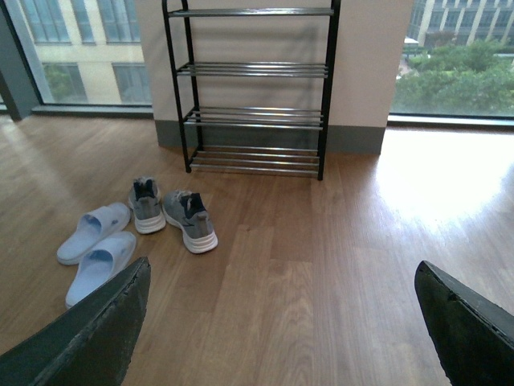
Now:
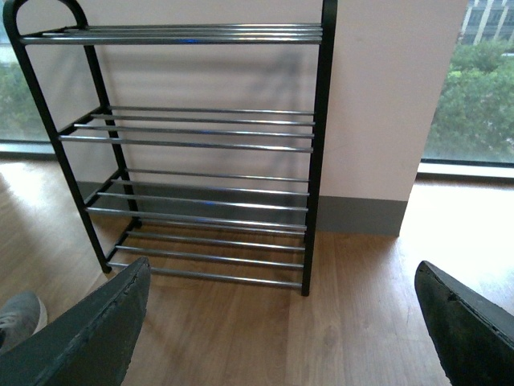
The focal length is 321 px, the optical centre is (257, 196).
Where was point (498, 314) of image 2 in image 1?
on the gripper
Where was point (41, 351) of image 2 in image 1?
on the gripper
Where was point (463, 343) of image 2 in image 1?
on the gripper
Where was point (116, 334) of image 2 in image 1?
on the gripper
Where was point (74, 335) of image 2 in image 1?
on the gripper
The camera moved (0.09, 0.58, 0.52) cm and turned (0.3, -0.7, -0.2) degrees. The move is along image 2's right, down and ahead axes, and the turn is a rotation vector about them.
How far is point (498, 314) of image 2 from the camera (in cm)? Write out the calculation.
Match in image 1: it moves with the camera, so can't triangulate
Depth by eye ≈ 7.3 cm
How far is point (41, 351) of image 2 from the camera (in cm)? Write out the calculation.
Match in image 1: it moves with the camera, so can't triangulate
Depth by eye ≈ 6.1 cm
